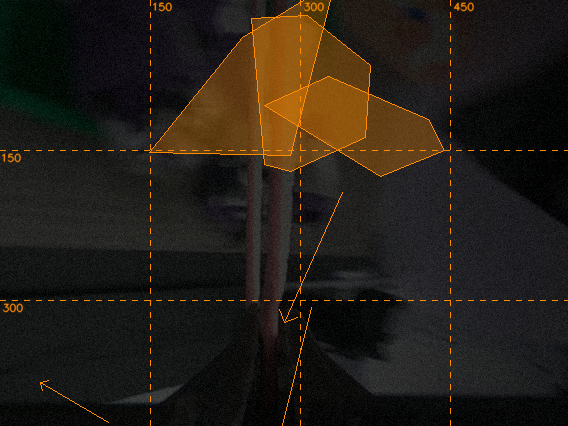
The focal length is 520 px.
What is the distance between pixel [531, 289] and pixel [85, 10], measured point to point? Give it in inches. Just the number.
29.9
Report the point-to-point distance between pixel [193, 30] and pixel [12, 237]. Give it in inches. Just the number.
8.5
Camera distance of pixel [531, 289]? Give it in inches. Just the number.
32.7
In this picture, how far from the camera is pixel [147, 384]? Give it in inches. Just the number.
19.9
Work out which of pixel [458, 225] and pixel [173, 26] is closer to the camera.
pixel [173, 26]
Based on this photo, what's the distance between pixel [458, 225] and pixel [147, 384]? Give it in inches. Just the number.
24.4
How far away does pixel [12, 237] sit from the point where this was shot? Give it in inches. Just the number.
15.5
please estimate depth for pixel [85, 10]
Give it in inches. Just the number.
13.8
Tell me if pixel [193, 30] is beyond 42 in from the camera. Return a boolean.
False
